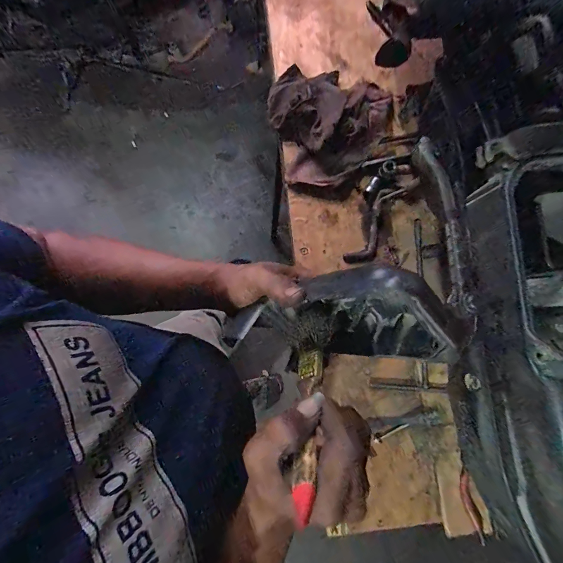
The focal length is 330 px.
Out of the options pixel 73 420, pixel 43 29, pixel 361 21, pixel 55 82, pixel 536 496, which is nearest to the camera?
pixel 73 420

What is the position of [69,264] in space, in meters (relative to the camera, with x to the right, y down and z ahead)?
(-0.220, -0.018, 0.340)

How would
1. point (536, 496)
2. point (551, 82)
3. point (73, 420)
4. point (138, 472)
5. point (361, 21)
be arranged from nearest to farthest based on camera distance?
point (73, 420) < point (138, 472) < point (536, 496) < point (551, 82) < point (361, 21)

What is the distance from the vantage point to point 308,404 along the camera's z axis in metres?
0.238

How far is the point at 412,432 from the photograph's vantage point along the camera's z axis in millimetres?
540

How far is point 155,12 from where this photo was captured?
1420 mm

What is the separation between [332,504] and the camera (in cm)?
21.0

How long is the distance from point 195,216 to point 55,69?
0.861m

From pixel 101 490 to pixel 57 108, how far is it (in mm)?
1801

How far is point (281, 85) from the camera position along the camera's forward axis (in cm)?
67.9

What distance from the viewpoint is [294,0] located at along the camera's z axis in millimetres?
733

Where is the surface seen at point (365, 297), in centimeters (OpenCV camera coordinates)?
(7.8, 1.5, 30.3)

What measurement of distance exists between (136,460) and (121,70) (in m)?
1.722

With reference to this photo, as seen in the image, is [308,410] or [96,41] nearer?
[308,410]

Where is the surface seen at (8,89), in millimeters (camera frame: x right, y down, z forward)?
(-1191, -836, 1434)

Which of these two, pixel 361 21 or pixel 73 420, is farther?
pixel 361 21

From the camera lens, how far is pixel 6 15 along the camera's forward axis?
4.022ft

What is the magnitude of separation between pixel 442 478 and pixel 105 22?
1847 millimetres

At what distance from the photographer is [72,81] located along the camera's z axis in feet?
4.733

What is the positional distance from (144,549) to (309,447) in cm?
11.2

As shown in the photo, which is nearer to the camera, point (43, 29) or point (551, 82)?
point (551, 82)

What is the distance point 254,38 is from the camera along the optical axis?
1571 mm

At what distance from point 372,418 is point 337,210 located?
376 mm
